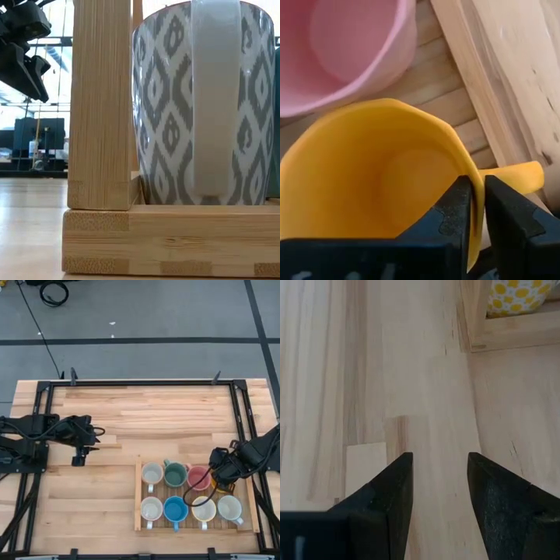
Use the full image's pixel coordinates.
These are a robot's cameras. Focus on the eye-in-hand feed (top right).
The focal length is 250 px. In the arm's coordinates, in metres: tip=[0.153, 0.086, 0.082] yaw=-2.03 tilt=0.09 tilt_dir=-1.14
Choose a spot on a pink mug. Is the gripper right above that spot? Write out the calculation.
Pink mug: at (310, 46)
Spot straight below the gripper: (462, 130)
Gap right in the image: about -0.103 m
Gap up in the image: about 0.062 m
Image right, in the arm's axes = (cos(yaw), sin(yaw)) = (cos(-2.03), sin(-2.03)) = (-0.443, -0.896)
Image up, in the arm's axes = (-sin(yaw), cos(yaw)) = (0.896, -0.443)
Move = gap right * image right + gap up * image up = -0.103 * (-0.443, -0.896) + 0.062 * (0.896, -0.443) = (0.101, 0.065) m
Target = tip + move = (0.153, 0.086) + (0.101, 0.065) = (0.254, 0.151) m
Length of the move = sqrt(0.101^2 + 0.065^2) = 0.120 m
Lined up (within 0.02 m)? 0.120 >= 0.02, so no
